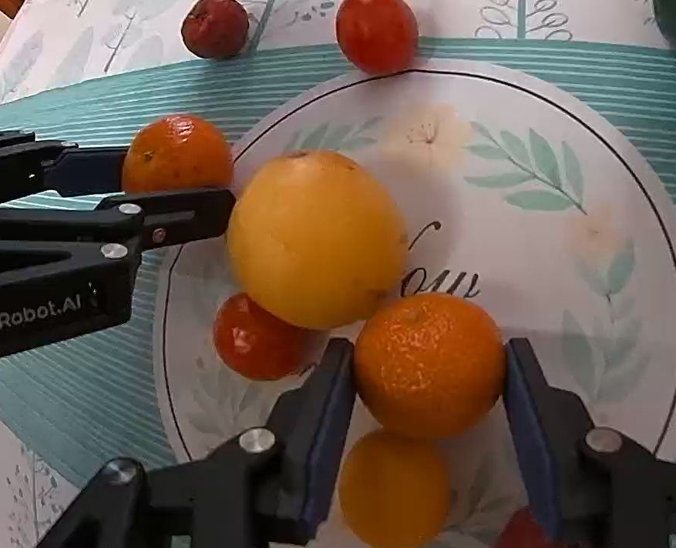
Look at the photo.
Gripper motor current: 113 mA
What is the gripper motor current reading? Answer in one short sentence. The gripper motor current is 113 mA.
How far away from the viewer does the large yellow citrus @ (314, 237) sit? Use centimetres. Roughly 12.1 cm from the viewpoint.
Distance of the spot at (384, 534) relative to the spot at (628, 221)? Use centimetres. Approximately 11.9 cm.
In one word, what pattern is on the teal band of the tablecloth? Stripes
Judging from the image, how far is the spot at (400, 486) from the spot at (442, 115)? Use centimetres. About 12.5 cm, straight-line.
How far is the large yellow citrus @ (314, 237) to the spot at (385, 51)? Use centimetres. About 8.1 cm.
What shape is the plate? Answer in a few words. Round and flat
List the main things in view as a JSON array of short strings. ["plate", "tablecloth", "large yellow fruit", "orange fruits", "small red fruits", "black robot grippers"]
